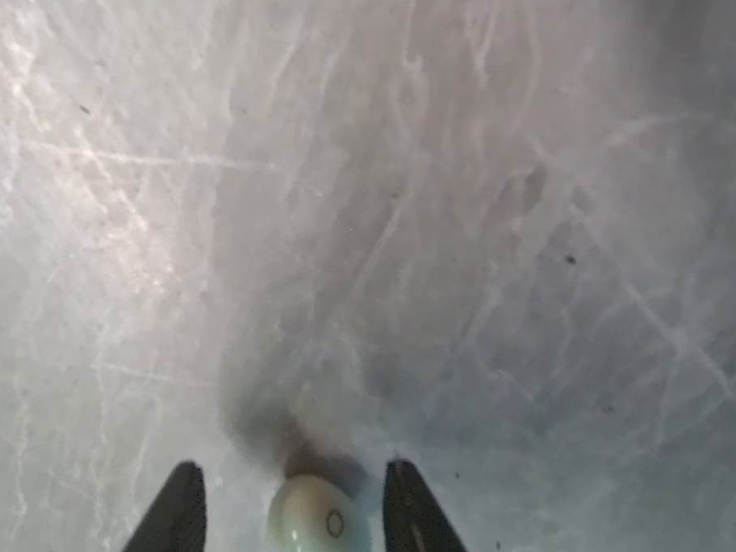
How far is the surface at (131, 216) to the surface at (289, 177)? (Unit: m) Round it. 0.03 meters.
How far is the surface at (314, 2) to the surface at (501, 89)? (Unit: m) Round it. 0.03 meters.
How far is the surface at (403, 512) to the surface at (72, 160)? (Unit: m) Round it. 0.07 meters.
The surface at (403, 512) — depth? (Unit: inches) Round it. 3 inches.
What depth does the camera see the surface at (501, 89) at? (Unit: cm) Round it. 8 centimeters.
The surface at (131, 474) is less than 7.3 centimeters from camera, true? No.
